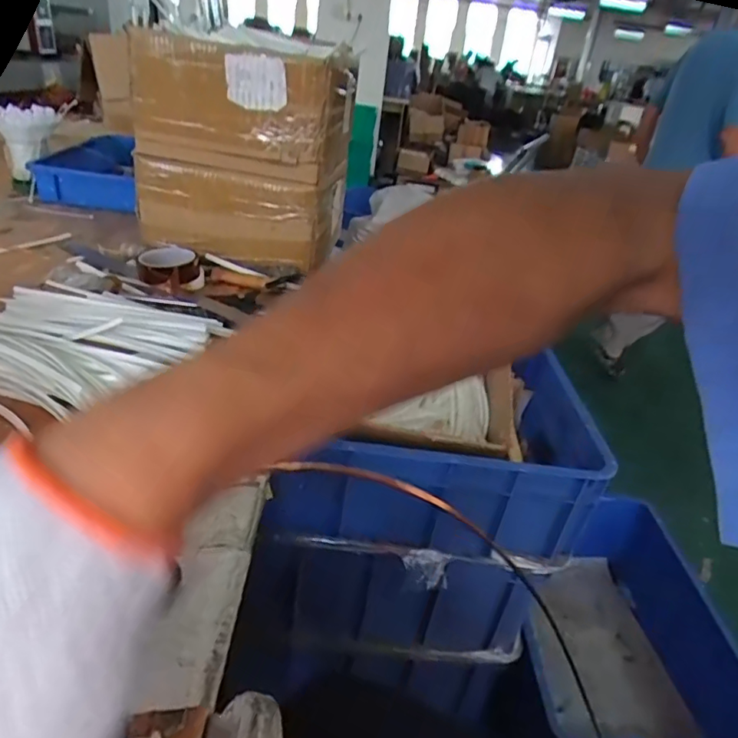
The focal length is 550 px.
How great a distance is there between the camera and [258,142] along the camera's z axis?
36.77 inches

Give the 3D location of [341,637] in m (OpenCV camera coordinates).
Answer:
(-0.048, 0.476, 0.969)

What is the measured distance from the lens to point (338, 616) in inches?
37.03

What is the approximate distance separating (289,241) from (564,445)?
0.650 m

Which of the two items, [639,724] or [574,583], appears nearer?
[639,724]

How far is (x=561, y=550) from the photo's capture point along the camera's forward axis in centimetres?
84.1

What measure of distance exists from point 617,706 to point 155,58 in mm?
1546

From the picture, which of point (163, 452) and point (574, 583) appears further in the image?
point (574, 583)

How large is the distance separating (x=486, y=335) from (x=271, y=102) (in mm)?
850

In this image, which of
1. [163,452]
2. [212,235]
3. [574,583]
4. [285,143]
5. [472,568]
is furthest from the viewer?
[574,583]

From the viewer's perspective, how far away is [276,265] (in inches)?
39.55

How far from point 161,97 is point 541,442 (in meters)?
0.919

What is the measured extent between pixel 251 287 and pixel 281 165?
8.50 inches

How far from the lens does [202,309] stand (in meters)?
0.802

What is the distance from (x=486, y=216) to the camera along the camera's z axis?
19.5cm

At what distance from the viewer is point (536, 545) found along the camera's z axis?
829 mm

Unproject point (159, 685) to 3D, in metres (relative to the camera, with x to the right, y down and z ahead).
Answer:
(-0.136, 0.206, 0.357)

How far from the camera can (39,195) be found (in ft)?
4.151

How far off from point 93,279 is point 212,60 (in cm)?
40.4

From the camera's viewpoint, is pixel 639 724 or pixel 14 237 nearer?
pixel 14 237

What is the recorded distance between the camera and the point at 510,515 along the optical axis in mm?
797

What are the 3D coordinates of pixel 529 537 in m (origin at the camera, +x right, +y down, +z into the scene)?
(0.241, 0.252, 0.820)

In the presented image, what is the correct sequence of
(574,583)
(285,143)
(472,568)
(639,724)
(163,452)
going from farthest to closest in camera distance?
(574,583), (639,724), (285,143), (472,568), (163,452)
